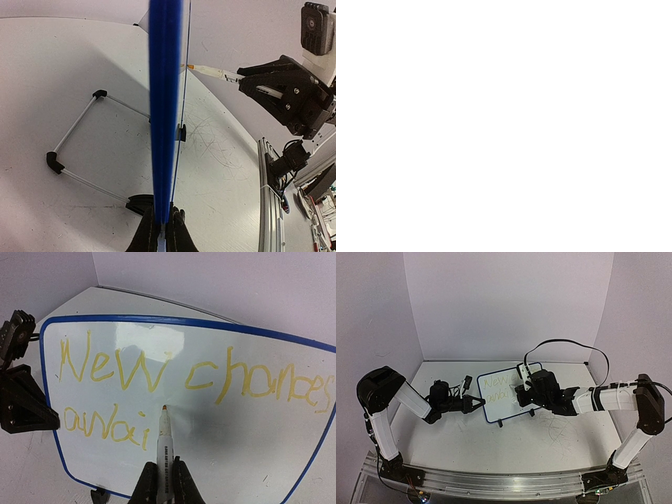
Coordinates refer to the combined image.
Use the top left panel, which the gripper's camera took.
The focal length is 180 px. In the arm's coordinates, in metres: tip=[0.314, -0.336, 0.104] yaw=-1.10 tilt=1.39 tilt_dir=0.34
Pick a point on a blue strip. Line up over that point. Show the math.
Blue strip: at (166, 105)
Where the gripper would land: (104, 240)
Offset right in the picture ≈ -0.044 m (measured in the arm's xy plane; from this camera angle, the point appears right of the landing spot)
Offset up in the picture ≈ -0.008 m (measured in the arm's xy plane; from this camera angle, the point appears above the landing spot)
Picture right, in the arm's axes = (cos(yaw), sin(yaw)) = (cos(-1.10), sin(-1.10)) = (0.454, -0.891)
Picture up, in the arm's axes = (-sin(yaw), cos(yaw)) = (0.891, 0.454)
Move = offset right × picture right + offset up × picture up = -0.044 × (0.454, -0.891) + (-0.008) × (0.891, 0.454) = (-0.027, 0.036) m
Goal = tip + move = (0.314, -0.336) + (-0.027, 0.036) = (0.287, -0.300) m
Distance to move = √((-0.027)² + 0.036²) = 0.045 m
Lined up to begin with (within 0.02 m)? 0.045 ≥ 0.02, so no
